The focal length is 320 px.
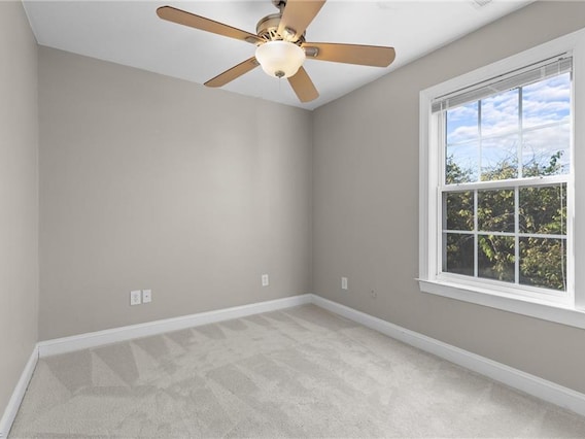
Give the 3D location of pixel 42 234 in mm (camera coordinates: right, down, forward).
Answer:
(-2022, 121, 2628)

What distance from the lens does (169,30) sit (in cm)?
240

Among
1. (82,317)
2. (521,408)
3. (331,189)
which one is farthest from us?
(331,189)

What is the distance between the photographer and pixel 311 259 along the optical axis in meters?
4.19

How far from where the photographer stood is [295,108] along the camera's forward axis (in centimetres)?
404

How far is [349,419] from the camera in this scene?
71.7 inches

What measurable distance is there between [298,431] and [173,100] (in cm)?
300

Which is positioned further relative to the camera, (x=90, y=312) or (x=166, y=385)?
(x=90, y=312)

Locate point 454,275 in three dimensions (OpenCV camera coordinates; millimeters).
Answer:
(1342, 464, 2647)

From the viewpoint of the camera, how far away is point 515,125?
2.25 meters

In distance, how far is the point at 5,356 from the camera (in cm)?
174

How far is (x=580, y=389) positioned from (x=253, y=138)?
11.2 ft

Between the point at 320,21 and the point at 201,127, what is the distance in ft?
5.47

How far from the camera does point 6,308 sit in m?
1.78

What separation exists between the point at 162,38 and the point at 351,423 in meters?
2.96

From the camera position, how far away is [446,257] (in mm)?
2731

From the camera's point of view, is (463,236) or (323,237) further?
(323,237)

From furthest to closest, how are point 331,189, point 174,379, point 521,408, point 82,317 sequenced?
point 331,189 > point 82,317 > point 174,379 > point 521,408

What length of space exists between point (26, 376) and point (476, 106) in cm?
376

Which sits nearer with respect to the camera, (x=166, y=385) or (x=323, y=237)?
(x=166, y=385)

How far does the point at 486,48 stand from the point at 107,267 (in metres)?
3.53

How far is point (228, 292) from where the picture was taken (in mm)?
3560

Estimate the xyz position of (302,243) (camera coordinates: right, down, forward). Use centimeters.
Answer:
(13, 31, 414)
